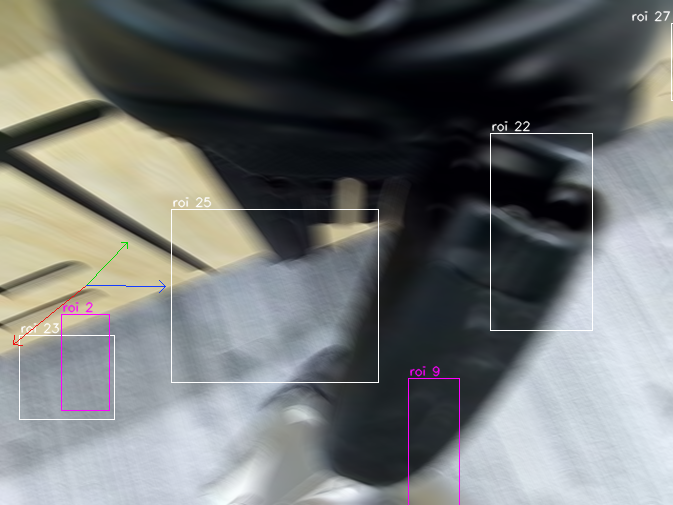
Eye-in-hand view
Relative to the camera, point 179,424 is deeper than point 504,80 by 20.8 inches.
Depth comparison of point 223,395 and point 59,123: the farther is point 223,395.
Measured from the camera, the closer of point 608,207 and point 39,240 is point 39,240.
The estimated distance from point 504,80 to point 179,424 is 27.4 inches.
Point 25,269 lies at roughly 12.5 inches from the camera.
